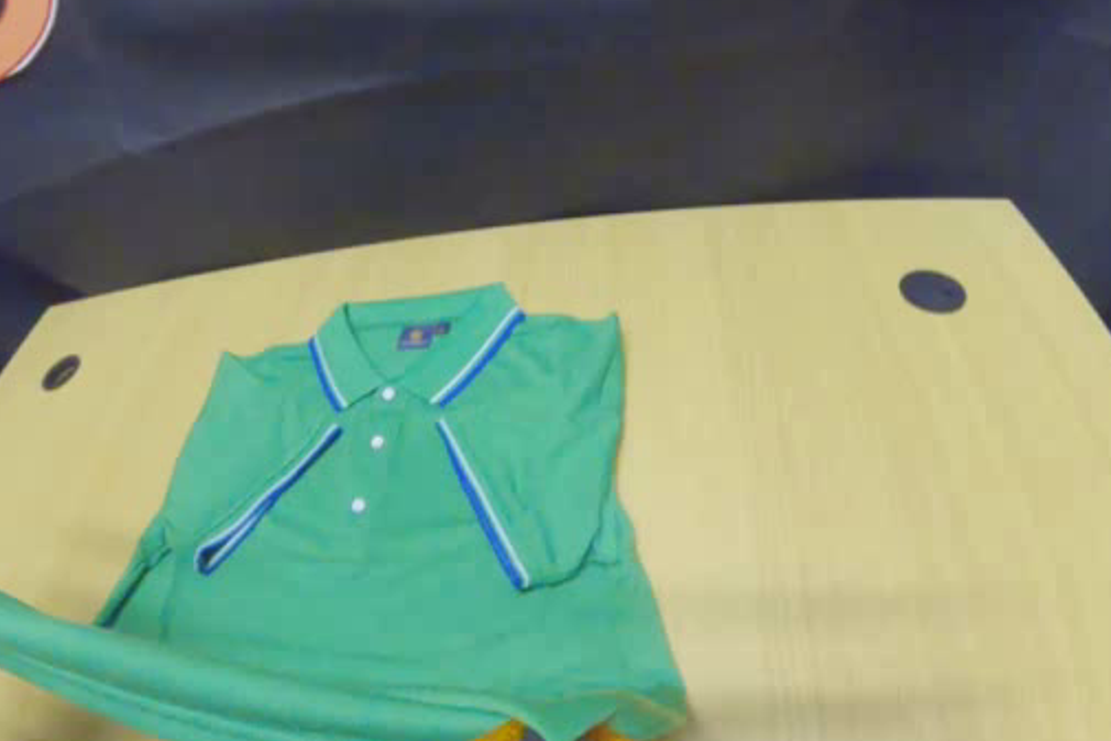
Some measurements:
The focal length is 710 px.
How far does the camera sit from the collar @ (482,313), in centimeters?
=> Roughly 55.9 centimeters.
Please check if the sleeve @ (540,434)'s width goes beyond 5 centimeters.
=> Yes.
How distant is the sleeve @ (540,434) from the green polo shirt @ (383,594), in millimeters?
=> They're about 154 millimeters apart.
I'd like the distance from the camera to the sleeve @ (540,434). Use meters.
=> Approximately 0.460 meters.
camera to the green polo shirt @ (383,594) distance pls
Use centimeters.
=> Its depth is about 39.3 centimeters.
